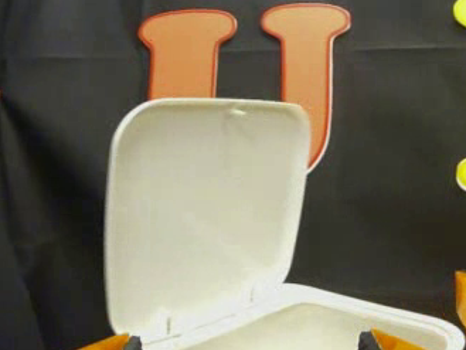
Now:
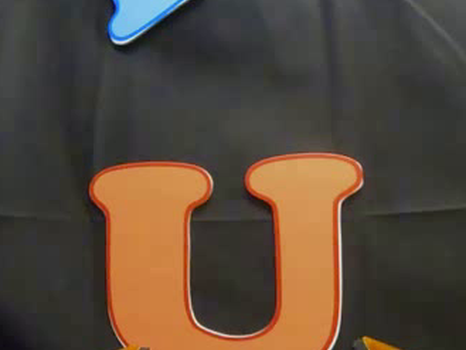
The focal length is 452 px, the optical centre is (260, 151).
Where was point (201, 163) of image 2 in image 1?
[229, 10]
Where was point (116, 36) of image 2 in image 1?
out of view
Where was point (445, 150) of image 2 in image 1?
[415, 9]
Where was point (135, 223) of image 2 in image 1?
[174, 54]
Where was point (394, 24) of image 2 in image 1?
out of view
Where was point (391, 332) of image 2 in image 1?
[367, 141]
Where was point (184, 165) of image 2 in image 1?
[216, 11]
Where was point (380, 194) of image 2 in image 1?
[363, 35]
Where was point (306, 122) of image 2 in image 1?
out of view
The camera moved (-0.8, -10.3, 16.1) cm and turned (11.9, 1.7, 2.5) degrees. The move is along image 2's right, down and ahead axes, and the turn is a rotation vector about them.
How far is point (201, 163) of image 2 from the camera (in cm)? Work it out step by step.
Match in image 1: (229, 10)
Lens distortion: too large to triangulate
Depth by eye ≈ 48.0 cm
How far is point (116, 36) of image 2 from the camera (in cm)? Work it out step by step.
Match in image 1: out of view, so can't triangulate
Depth by eye ≈ 54.4 cm
